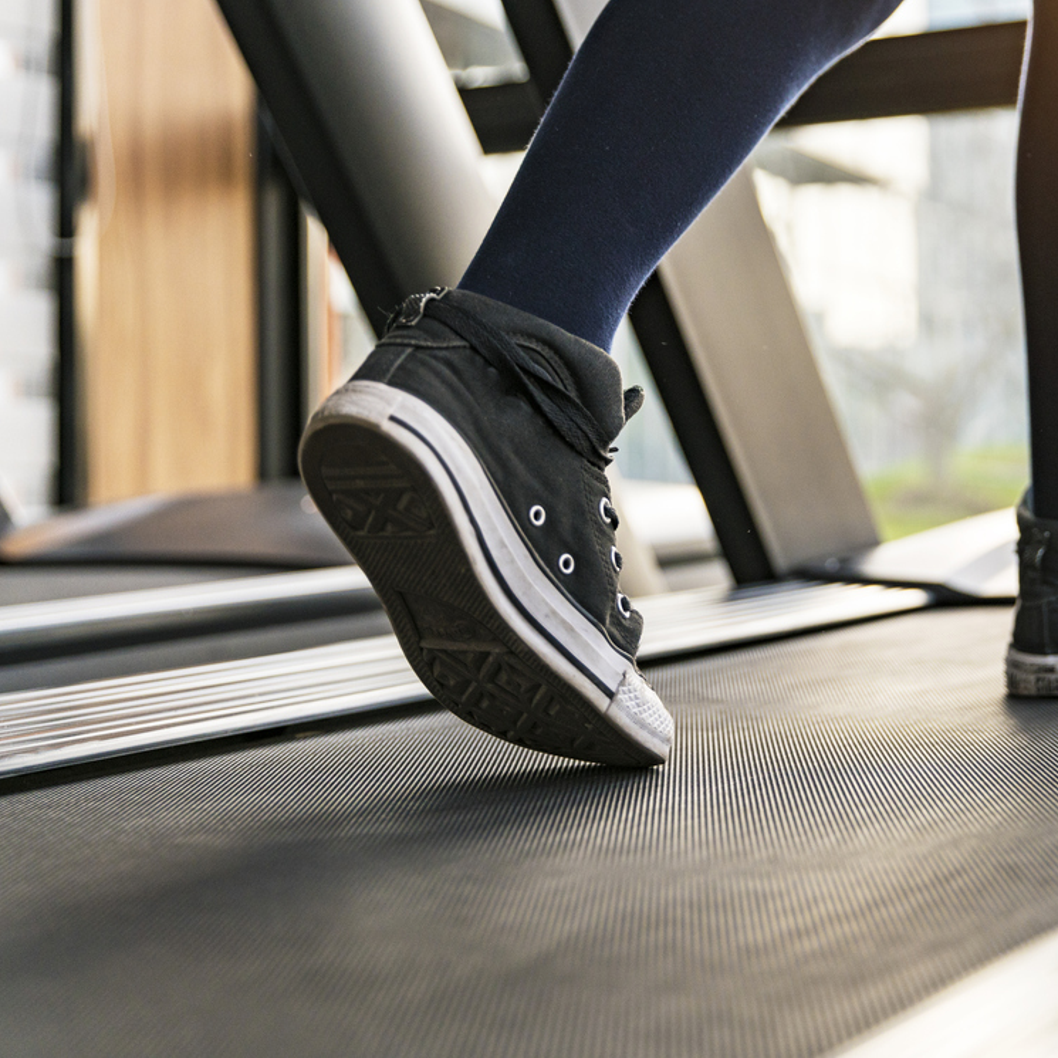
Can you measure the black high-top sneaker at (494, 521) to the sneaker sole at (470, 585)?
3.6 centimeters

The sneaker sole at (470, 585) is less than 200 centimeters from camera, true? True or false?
true

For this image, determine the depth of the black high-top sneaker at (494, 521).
91.2 centimeters

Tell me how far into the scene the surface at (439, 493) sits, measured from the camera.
88.8 centimeters

